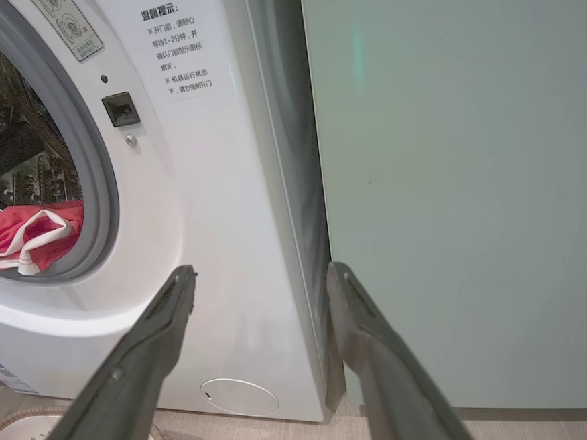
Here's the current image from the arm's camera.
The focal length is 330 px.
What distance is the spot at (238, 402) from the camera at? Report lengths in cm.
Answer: 45.7 centimetres
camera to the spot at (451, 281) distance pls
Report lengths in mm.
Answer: 287 millimetres
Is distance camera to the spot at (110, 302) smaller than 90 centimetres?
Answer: yes
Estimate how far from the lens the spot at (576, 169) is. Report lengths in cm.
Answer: 22.1 centimetres
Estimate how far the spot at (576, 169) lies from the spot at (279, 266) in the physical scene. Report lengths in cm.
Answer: 21.4 centimetres
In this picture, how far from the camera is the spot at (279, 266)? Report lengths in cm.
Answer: 28.4 centimetres
